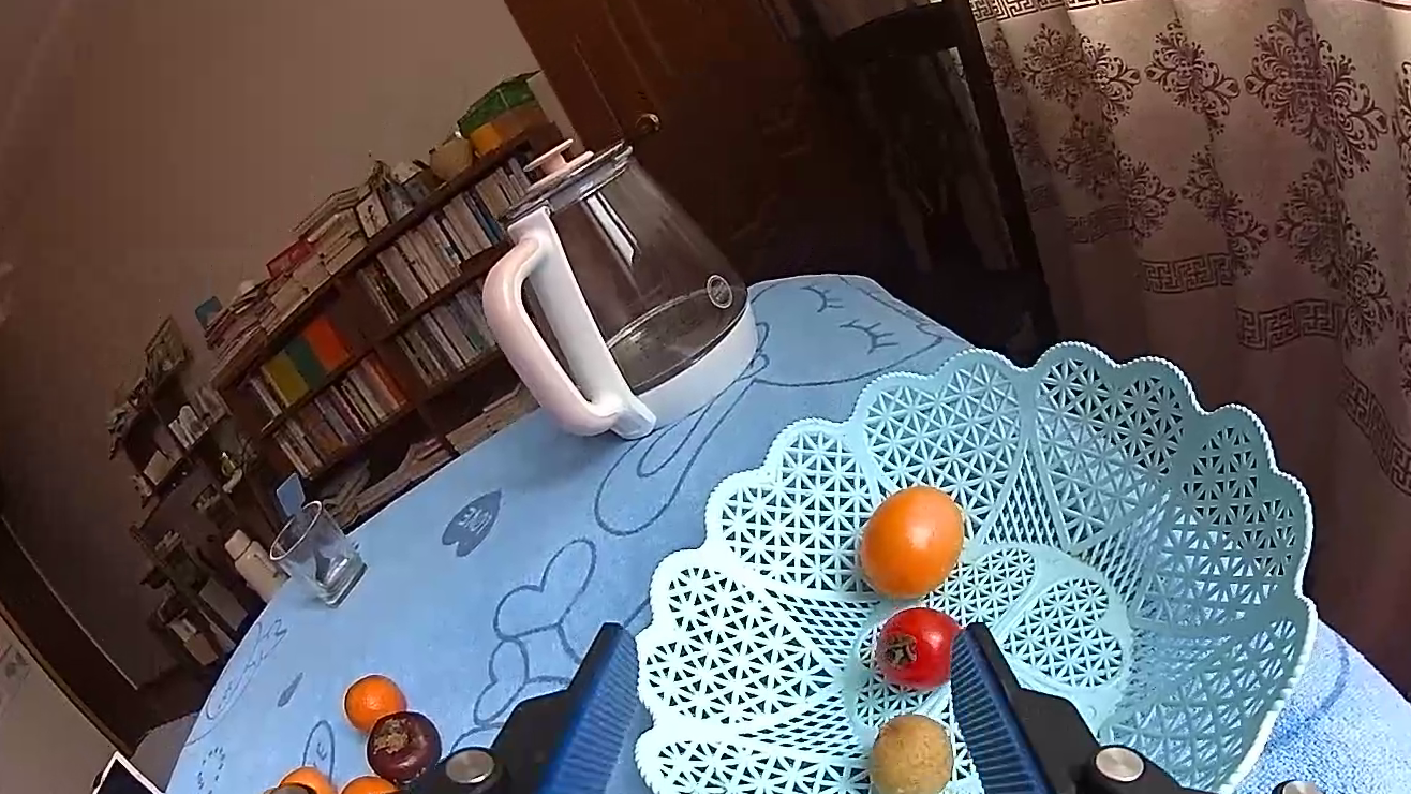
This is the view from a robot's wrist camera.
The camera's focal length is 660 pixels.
Someone directly behind the camera, looking where it looks, wants to face the light blue lattice basket @ (1138,530). Should they turn right or left?
[A] left
[B] right
[B]
Measuring x from the photo's centre, increasing to the right, is the light blue lattice basket @ (1138,530)'s horizontal error negative or positive?
[A] negative
[B] positive
[B]
If the items were numbered upward starting from the bottom of the picture, which of the orange fruit @ (911,540) or the tan round fruit @ (911,749) gets the larger number?
[A] the tan round fruit
[B] the orange fruit
[B]
